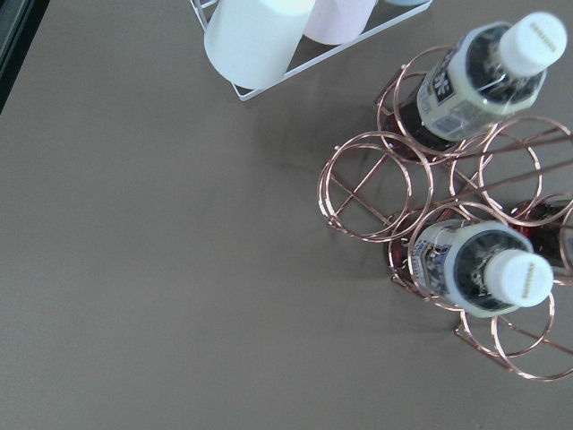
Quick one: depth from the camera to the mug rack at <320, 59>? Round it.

41 cm.

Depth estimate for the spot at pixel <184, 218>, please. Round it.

41 cm.

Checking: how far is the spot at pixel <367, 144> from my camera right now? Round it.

41 cm.

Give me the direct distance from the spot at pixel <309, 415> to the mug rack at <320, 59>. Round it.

35 cm.

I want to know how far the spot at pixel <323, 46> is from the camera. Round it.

41 cm.

